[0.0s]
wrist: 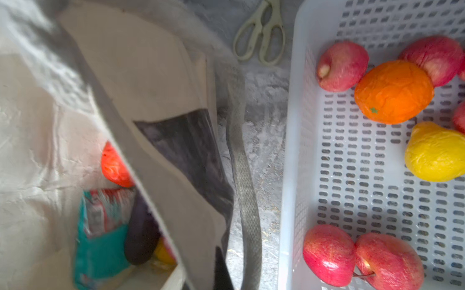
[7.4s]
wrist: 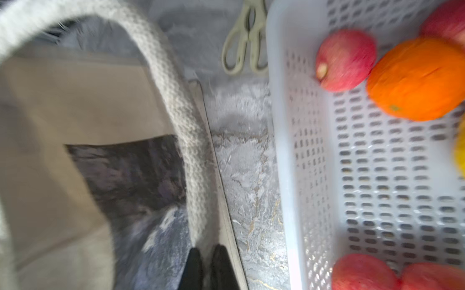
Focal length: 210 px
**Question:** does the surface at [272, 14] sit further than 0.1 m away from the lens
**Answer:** Yes.

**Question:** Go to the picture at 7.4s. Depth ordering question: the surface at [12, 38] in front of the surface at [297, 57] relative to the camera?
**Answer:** Yes.

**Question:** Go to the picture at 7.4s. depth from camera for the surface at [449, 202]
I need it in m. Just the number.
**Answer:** 0.235

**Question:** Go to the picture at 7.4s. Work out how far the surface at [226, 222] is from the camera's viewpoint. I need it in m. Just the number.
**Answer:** 0.339

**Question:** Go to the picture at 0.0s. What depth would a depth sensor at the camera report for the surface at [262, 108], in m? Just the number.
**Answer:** 0.350

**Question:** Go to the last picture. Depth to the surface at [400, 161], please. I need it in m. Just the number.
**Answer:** 0.250

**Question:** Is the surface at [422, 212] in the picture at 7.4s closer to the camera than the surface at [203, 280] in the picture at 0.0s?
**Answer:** No.

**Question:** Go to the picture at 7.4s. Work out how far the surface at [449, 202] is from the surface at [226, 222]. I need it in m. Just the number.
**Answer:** 0.253

